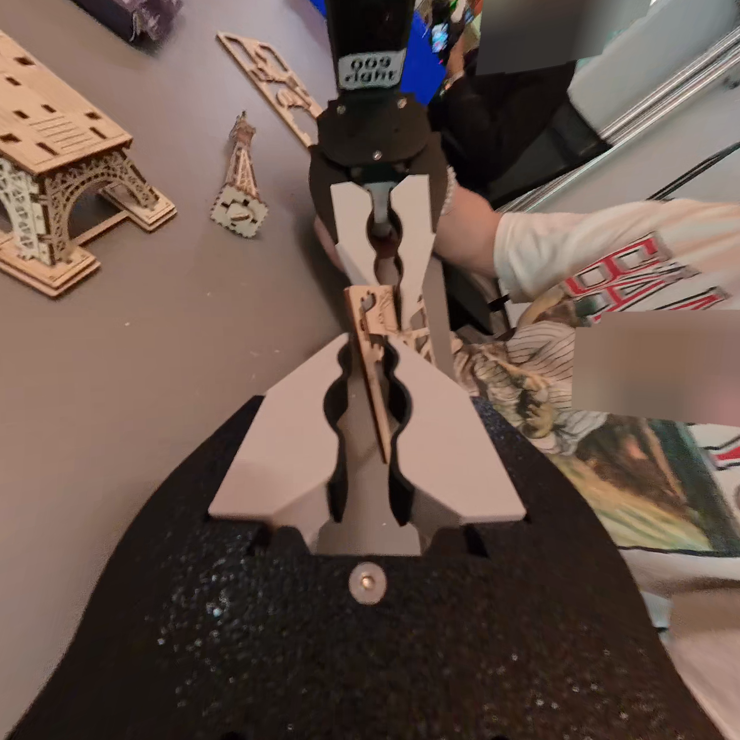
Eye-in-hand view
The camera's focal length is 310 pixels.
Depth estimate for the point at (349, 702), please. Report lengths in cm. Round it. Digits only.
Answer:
4
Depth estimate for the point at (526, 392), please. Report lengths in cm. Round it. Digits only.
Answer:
34
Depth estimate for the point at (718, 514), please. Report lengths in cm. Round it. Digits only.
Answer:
22
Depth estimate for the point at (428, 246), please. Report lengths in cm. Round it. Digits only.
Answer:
20
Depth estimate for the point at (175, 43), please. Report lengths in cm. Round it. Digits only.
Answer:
23
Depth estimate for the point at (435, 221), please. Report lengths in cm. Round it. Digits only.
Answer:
20
